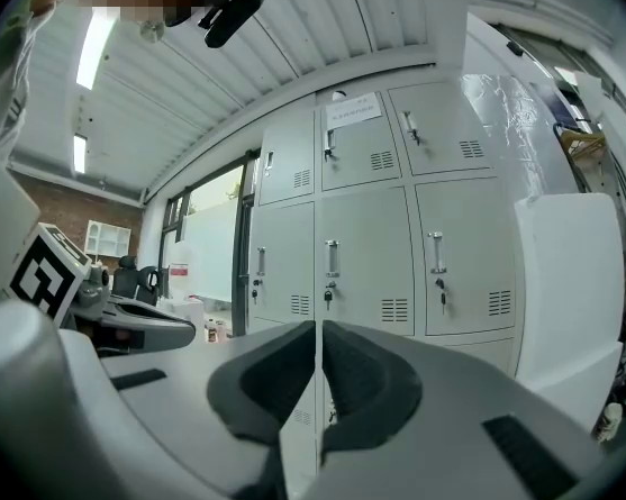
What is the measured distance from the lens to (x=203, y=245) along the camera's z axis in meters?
2.169

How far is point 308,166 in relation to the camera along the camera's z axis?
1.948 ft

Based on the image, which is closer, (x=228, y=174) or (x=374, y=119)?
(x=374, y=119)

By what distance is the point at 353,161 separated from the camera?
51.5 cm

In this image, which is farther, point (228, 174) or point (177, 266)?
point (228, 174)

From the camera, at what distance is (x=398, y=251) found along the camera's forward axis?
16.92 inches

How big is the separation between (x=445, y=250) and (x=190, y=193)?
3.606 metres

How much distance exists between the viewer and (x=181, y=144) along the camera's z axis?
1.903 metres

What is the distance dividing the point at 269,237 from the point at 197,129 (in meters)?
2.323

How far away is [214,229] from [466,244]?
246.4 centimetres

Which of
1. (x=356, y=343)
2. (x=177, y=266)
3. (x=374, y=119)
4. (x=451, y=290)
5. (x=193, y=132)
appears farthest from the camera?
(x=193, y=132)

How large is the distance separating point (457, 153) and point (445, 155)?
4.2cm

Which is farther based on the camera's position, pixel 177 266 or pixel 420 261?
pixel 177 266

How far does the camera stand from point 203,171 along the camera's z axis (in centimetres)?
223.6

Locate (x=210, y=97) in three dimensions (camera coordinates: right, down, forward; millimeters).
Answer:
(-1129, -1622, 1266)

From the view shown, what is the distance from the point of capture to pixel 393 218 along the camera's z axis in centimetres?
44.3

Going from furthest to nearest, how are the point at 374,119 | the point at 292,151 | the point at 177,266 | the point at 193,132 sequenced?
1. the point at 193,132
2. the point at 177,266
3. the point at 292,151
4. the point at 374,119

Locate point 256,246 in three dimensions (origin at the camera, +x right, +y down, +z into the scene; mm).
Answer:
(-224, -12, 660)

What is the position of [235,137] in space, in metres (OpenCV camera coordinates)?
(-0.918, -1.294, 1.646)

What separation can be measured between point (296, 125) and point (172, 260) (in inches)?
57.72

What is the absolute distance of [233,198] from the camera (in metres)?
1.992

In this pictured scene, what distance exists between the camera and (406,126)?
0.439 m

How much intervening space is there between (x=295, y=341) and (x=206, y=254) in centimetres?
249.3
